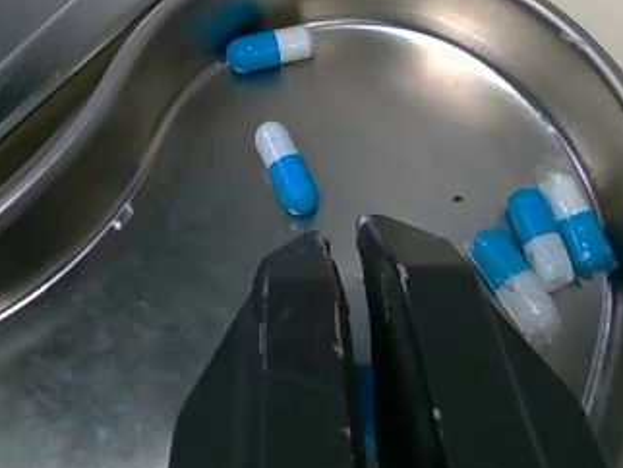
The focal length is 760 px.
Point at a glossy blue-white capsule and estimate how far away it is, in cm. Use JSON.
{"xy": [579, 227], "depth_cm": 13.8}
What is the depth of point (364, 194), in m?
0.152
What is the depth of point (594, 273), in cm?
13.6
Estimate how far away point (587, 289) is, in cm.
13.6
